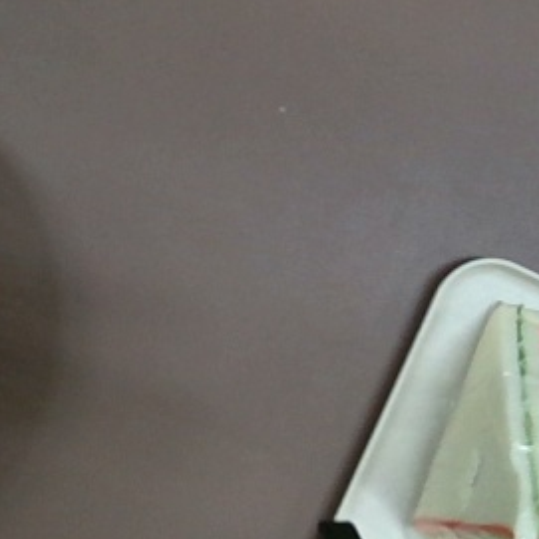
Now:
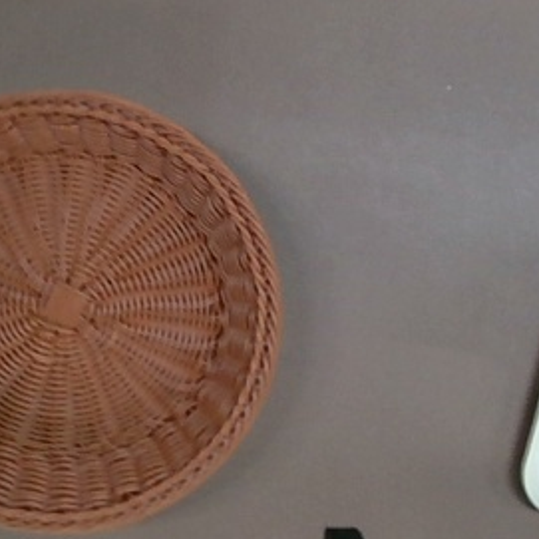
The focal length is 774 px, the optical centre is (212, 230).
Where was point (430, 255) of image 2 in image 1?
[223, 314]
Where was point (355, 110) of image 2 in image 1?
[159, 116]
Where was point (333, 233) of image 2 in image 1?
[105, 262]
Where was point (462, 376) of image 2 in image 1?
[237, 476]
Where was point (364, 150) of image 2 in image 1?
[163, 167]
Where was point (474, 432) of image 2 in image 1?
out of view
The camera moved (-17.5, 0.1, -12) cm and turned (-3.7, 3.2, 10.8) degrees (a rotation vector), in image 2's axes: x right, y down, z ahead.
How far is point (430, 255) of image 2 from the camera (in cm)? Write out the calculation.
In image 1: (223, 314)
Lens distortion: small
Corrected for the turn = (223, 314) rotated by (3.7, -3.2, -10.8) degrees = (191, 265)
Shift in x = 191 - 430 = -239 px
Pixels from centre = 191 - 212 = -21 px
Depth = (focal length * move right - pixels from centre * move ahead) / shift = (774 * (-17.5) - (-21) * (-12)) / (-239) = (-13545 - 252) / (-239) = -13797 / (-239) = 57.7 cm
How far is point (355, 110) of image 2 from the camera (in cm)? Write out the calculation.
In image 1: (159, 116)
Lens distortion: small
Corrected for the turn = (159, 116) rotated by (3.7, -3.2, -10.8) degrees = (89, 80)
Shift in x = 89 - 355 = -266 px
Pixels from centre = 89 - 212 = -123 px
Depth = (focal length * move right - pixels from centre * move ahead) / shift = (774 * (-17.5) - (-123) * (-12)) / (-266) = (-13545 - 1476) / (-266) = -15021 / (-266) = 56.5 cm
